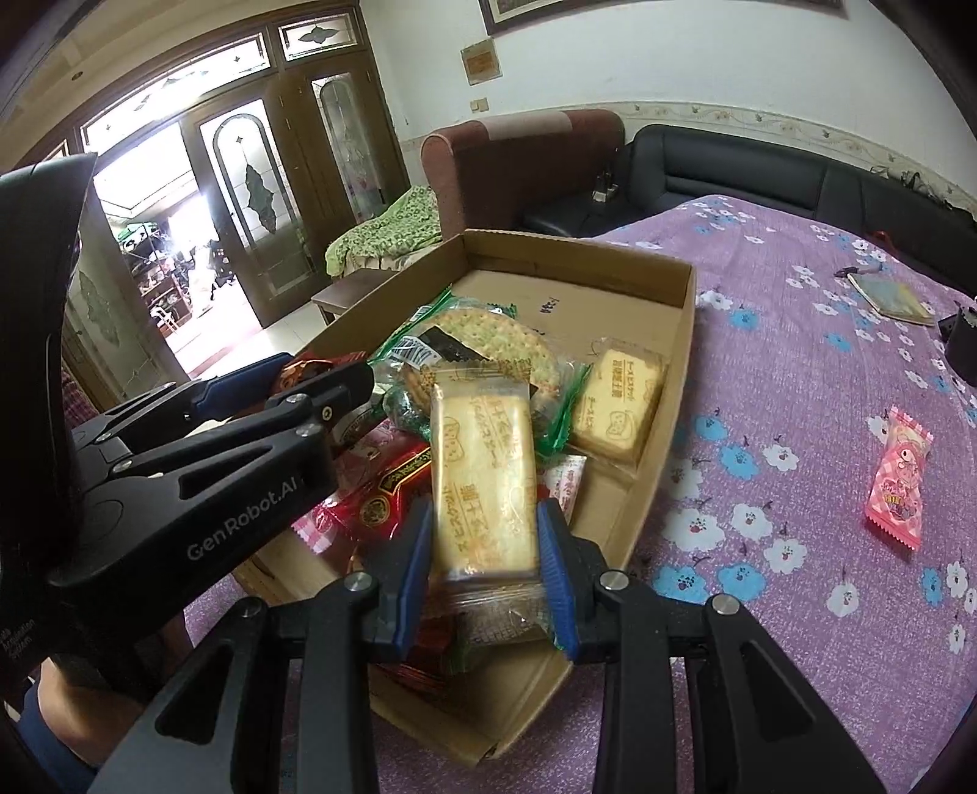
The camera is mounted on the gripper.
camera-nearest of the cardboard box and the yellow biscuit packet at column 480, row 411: The yellow biscuit packet.
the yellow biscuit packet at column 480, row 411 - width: 3.5 cm.
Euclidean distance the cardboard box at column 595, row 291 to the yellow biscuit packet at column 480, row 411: 18.6 cm.
